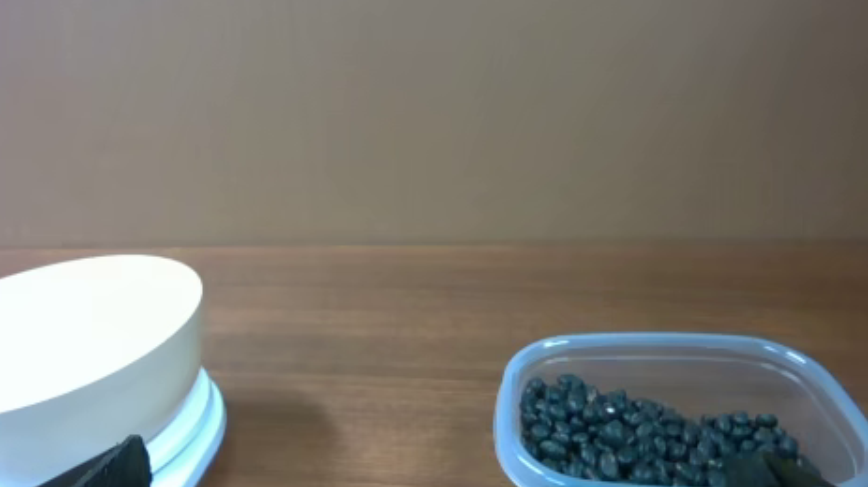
- Hit the bowl at column 42, row 368 from its right side, as seen in the image: would it move toward the picture's middle?
= no
- Which way should the bowl at column 42, row 368 slide to reach the farther side edge of the photo, right or left?
= right
